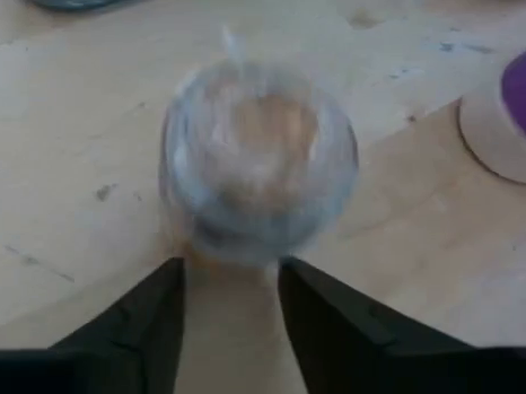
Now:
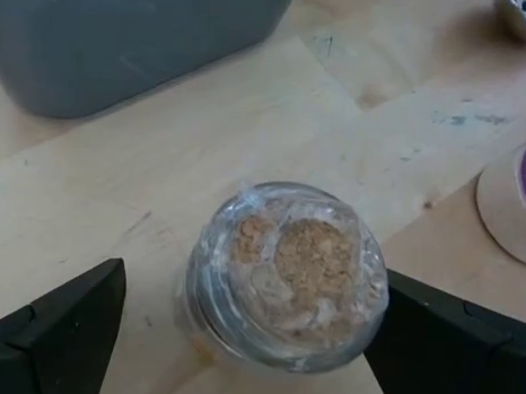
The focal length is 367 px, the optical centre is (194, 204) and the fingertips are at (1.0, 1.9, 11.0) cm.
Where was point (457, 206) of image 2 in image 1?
[440, 122]
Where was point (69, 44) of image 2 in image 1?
out of view
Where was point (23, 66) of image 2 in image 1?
out of view
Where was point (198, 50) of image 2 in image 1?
out of view
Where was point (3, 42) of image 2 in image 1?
out of view
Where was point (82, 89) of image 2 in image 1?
out of view
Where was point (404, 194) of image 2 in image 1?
[389, 107]
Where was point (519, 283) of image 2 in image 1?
[495, 195]
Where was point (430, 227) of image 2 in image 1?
[413, 138]
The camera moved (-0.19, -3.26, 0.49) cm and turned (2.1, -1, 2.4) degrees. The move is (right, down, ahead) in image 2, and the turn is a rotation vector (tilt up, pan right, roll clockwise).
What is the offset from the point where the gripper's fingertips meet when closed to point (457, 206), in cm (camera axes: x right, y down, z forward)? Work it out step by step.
In image 1: (440, 122)
Lens distortion: small
Corrected for the turn = (440, 122) rotated by (-2.1, 1, -2.4) degrees = (444, 125)
Parallax in y = 125 - 206 = -81 px
Pixels from centre = 125 - 204 = -79 px
Depth = (focal length · move down - pixels from centre · move ahead) / parallax = (367 · (-3.26) - (-79) · 0.49) / (-81) = (-1196.42 - (-38.71)) / (-81) = -1157.71 / (-81) = 14.3 cm
Right of the camera ≈ 10.4 cm
Down from the camera ≈ 0.1 cm
Offset = (right, down, depth) - fingertips = (10.4, 0.1, 14.3) - (1.0, 1.9, 11.0) = (9.4, -1.8, 3.3) cm
Would closing now pinch that exact spot? no
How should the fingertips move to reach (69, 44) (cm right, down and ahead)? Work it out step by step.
In image 1: out of view, so can't triangulate
Depth ≈ 9.9 cm
Right of the camera = (x - centre x) · depth / focal length = (69 - 194) · 9.9 / 367 = -3.4 cm
Down from the camera = (y - centre y) · depth / focal length = (44 - 204) · 9.9 / 367 = -4.3 cm
Offset = (right, down, depth) - fingertips = (-3.4, -4.3, 9.9) - (1.0, 1.9, 11.0) = (-4.4, -6.2, -1.1) cm
Would closing now pinch that exact spot? no
